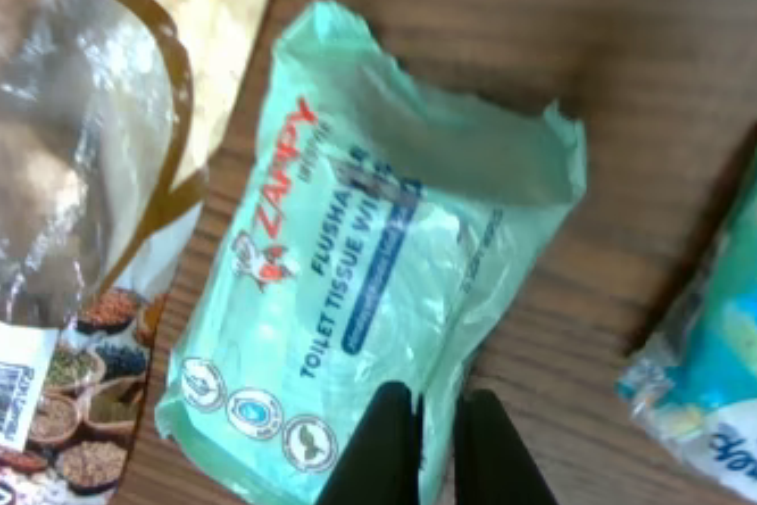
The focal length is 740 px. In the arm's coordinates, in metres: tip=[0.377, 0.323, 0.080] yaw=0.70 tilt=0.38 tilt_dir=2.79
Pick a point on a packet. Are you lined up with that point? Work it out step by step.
Packet: at (414, 187)
Spot straight below the gripper: (514, 295)
Error right in the image ≈ -0.020 m
Error up in the image ≈ 0.022 m
Image right, in the arm's axes = (cos(yaw), sin(yaw)) = (cos(0.70), sin(0.70)) = (0.765, 0.644)
Image up, in the arm's axes = (-sin(yaw), cos(yaw)) = (-0.644, 0.765)
Move = error right × image right + error up × image up = -0.020 × (0.765, 0.644) + 0.022 × (-0.644, 0.765) = (-0.029, 0.004) m
Goal = tip + move = (0.377, 0.323) + (-0.029, 0.004) = (0.348, 0.327) m
Length of the move = √((-0.029)² + 0.004²) = 0.029 m
Lined up (within 0.02 m)? 0.029 ≥ 0.02, so no
